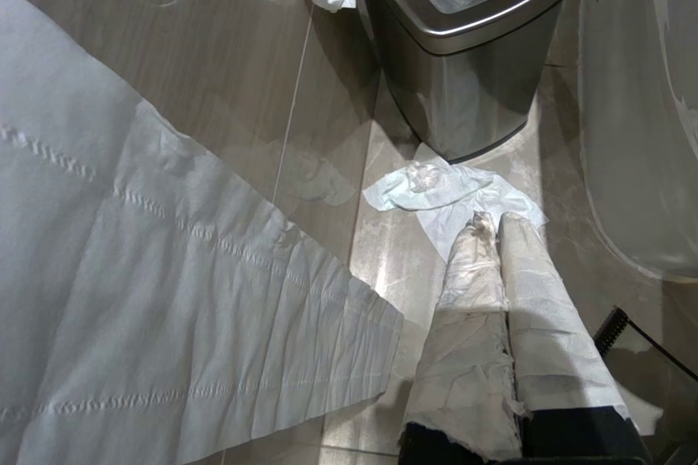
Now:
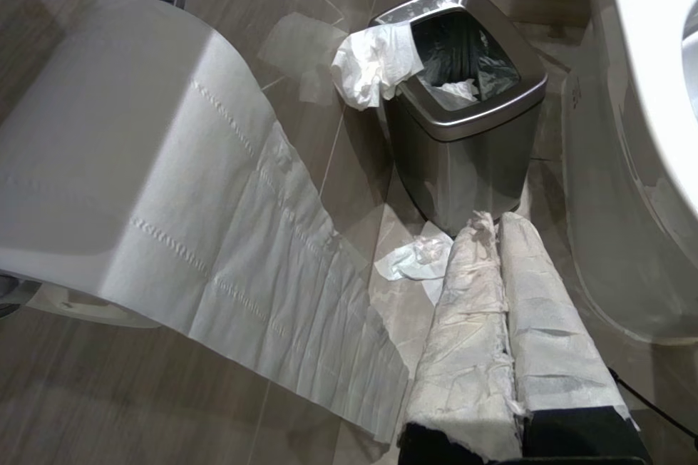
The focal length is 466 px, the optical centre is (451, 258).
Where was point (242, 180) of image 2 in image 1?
[76, 228]
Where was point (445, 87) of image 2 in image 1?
out of view
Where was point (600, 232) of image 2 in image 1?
[621, 161]
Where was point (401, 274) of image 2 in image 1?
[392, 203]
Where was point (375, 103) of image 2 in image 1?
[351, 2]
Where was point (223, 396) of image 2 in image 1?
hidden
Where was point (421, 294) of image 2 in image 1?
[415, 226]
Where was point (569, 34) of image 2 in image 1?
out of view
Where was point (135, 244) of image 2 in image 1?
out of view
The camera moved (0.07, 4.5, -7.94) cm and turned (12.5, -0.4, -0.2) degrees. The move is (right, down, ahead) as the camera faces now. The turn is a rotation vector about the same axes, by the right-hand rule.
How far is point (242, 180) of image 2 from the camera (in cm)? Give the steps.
Same point in image 1: (76, 228)
Lens distortion: small
Corrected for the turn = (76, 228) rotated by (-12.5, 0.4, 0.2) degrees = (78, 329)
Shift in x = 78 - 242 = -164 px
Pixels from centre = 78 - 451 = -373 px
Depth = (focal length · move right - pixels from centre · move ahead) / shift = (466 · 0.07 - (-373) · (-7.94)) / (-164) = (32.62 - 2961.62) / (-164) = -2929 / (-164) = 17.9 cm
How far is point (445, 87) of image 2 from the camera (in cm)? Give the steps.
Same point in image 1: out of view, so can't triangulate
Depth by eye ≈ 69.6 cm
